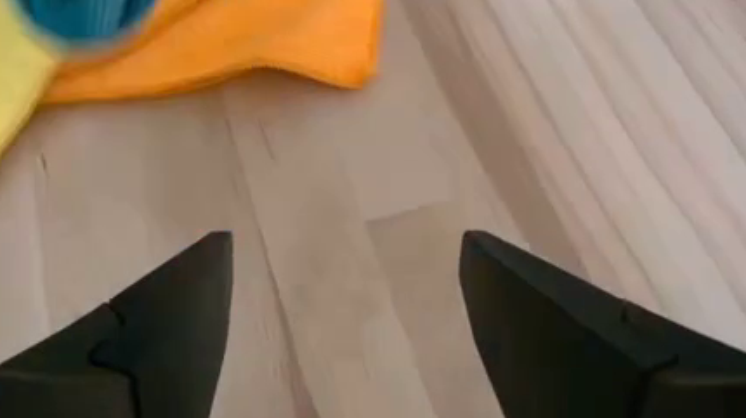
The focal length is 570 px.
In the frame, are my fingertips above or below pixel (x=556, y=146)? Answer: below
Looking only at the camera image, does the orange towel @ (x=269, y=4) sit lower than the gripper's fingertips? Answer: no
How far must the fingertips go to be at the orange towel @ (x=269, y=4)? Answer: around 21.9 centimeters
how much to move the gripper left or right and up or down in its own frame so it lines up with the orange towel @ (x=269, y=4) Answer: left 3.0 centimeters / up 2.5 centimeters
